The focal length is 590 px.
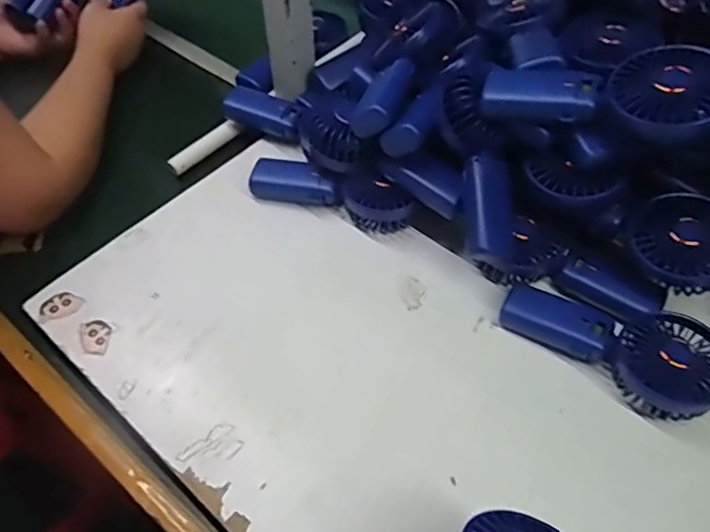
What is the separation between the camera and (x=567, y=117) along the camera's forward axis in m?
0.47

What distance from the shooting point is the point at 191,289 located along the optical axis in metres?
0.56

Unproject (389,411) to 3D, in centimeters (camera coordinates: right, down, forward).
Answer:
(2.8, 12.2, 49.7)

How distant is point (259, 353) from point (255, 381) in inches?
1.05

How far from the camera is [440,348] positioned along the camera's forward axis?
1.754 ft

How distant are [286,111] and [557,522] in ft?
1.61

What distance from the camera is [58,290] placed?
0.57 meters

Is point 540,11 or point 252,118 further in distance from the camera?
point 252,118

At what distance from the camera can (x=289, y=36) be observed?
2.123ft

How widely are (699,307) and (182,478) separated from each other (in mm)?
493

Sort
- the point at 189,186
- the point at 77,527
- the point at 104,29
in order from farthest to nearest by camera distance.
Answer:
the point at 77,527 > the point at 104,29 > the point at 189,186

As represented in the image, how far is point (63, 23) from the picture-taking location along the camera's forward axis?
2.599ft

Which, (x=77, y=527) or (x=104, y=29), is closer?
(x=104, y=29)

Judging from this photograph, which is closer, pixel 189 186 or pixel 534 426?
pixel 534 426

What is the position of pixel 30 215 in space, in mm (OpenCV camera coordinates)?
(-342, -53, 624)

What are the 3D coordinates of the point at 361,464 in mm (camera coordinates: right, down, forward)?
(5, 155, 463)

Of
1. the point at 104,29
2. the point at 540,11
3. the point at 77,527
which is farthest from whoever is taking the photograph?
the point at 77,527

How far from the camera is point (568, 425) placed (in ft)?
1.62

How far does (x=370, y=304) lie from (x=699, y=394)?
281 mm

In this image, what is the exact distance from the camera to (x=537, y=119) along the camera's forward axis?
0.49 meters

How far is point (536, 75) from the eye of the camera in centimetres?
50.2

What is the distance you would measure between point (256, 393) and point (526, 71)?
1.175 feet

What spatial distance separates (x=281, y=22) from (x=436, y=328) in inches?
14.31
